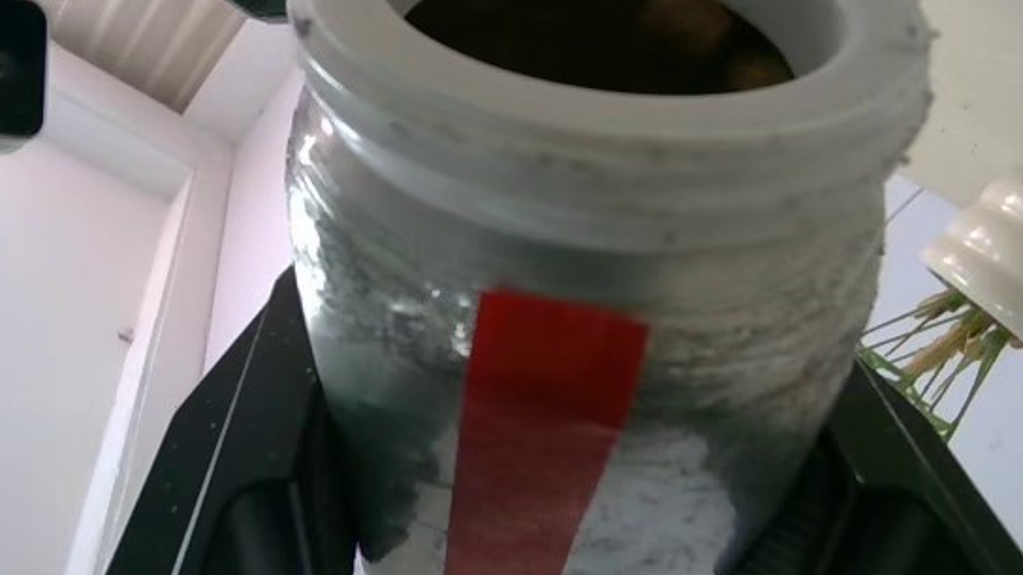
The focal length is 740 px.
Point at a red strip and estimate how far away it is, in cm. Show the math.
Location: (555, 365)
Opposite edges: (458, 466), (593, 491)
Apparent span = √((593 − 458)² + (491 − 466)²) = 137 px
Actual span ≈ 1.1 cm
Depth = focal length × actual span / apparent span = 740 × 1.1 / 137 = 5.9 cm
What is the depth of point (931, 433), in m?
0.064
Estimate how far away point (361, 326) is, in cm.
5.7
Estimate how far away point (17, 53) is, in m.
0.186
